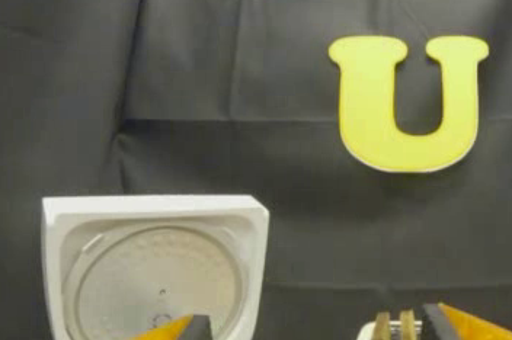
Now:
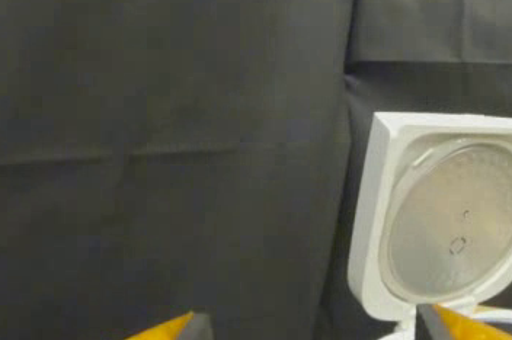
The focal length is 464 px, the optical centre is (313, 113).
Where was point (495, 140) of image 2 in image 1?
[181, 222]
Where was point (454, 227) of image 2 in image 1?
[153, 305]
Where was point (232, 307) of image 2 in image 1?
out of view
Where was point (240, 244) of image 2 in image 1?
[15, 307]
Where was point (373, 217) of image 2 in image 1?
[51, 300]
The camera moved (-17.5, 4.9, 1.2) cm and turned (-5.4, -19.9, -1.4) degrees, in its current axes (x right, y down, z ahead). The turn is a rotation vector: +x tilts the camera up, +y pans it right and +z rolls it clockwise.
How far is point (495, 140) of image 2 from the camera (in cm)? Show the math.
Match in image 1: (181, 222)
Lens distortion: too large to triangulate
Depth ≈ 46.9 cm
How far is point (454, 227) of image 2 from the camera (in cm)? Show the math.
Match in image 1: (153, 305)
Lens distortion: too large to triangulate
Depth ≈ 49.3 cm
